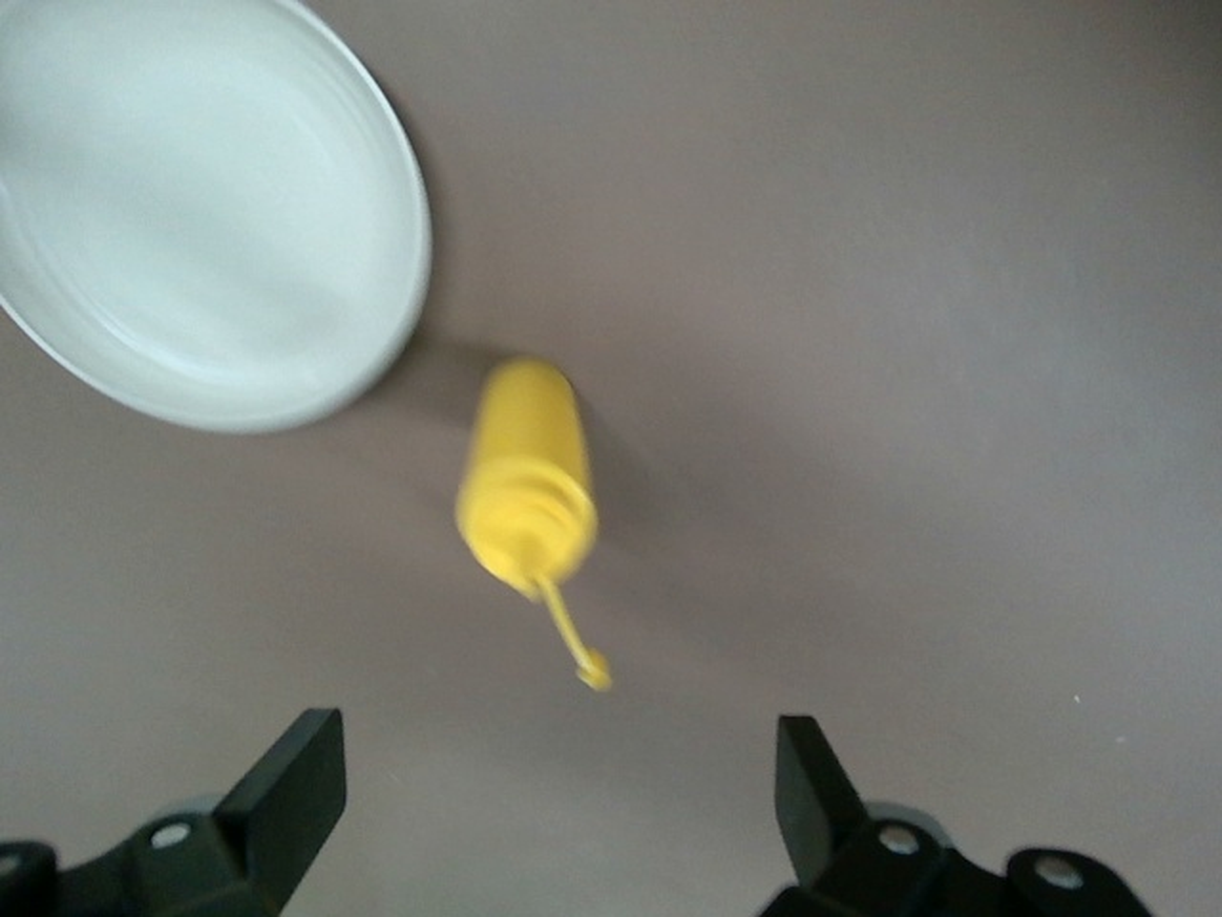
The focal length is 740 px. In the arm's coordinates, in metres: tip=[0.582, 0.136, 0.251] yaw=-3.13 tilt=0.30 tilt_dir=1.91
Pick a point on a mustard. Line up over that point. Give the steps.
Mustard: at (526, 474)
Going straight down, the gripper lands at: (549, 482)
Error right in the picture ~ -0.008 m
Error up in the picture ~ 0.002 m
Picture right, in the arm's axes = (cos(yaw), sin(yaw)) = (cos(-3.13), sin(-3.13)) = (-1.000, -0.012)
Picture up, in the arm's axes = (-sin(yaw), cos(yaw)) = (0.012, -1.000)
Move = error right * picture right + error up * picture up = -0.008 * (-1.000, -0.012) + 0.002 * (0.012, -1.000) = (0.008, -0.002) m
Target = tip + move = (0.582, 0.136) + (0.008, -0.002) = (0.590, 0.134) m
Length of the move = sqrt(0.008**2 + (-0.002)**2) = 0.008 m
Lined up before moving (within 0.02 m)? 0.008 < 0.02, so yes
